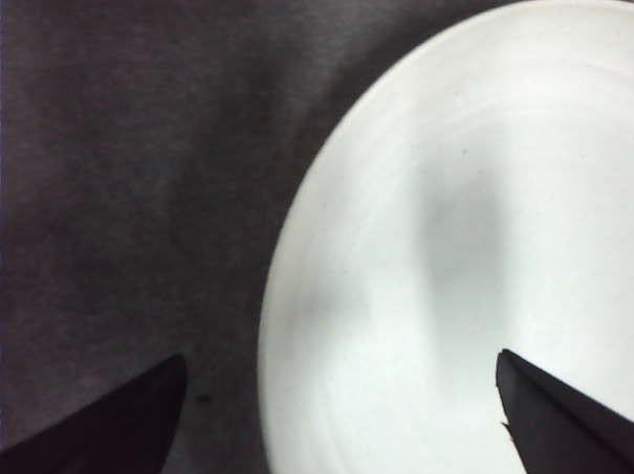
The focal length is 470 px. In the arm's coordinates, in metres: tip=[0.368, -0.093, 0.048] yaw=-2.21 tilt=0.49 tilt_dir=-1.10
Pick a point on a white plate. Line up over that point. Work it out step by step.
White plate: at (493, 262)
Spot straight below the gripper: (337, 359)
Error right in the image ≈ 0.054 m
Error up in the image ≈ 0.029 m
Image right, in the arm's axes = (cos(yaw), sin(yaw)) = (cos(-2.21), sin(-2.21)) = (-0.597, -0.803)
Image up, in the arm's axes = (-sin(yaw), cos(yaw)) = (0.803, -0.597)
Move = error right * image right + error up * image up = 0.054 * (-0.597, -0.803) + 0.029 * (0.803, -0.597) = (-0.009, -0.061) m
New position = tip + move = (0.368, -0.093) + (-0.009, -0.061) = (0.359, -0.154) m
Distance to move = sqrt((-0.009)^2 + (-0.061)^2) = 0.062 m
Lined up already (within 0.02 m)? 0.062 >= 0.02, so no
